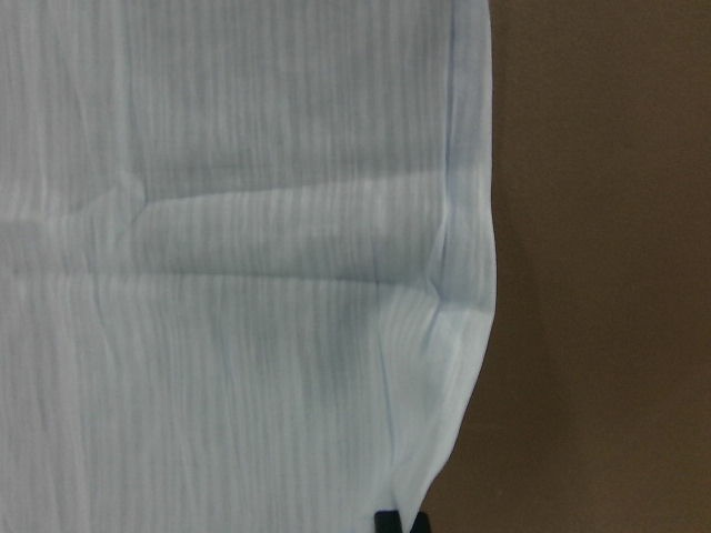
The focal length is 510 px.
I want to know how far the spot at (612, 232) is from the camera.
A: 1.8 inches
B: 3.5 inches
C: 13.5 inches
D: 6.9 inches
D
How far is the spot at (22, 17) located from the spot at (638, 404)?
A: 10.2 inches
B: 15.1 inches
A
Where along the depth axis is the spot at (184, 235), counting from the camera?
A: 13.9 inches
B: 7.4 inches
B
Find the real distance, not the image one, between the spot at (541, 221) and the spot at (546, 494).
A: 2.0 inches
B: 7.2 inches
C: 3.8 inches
C
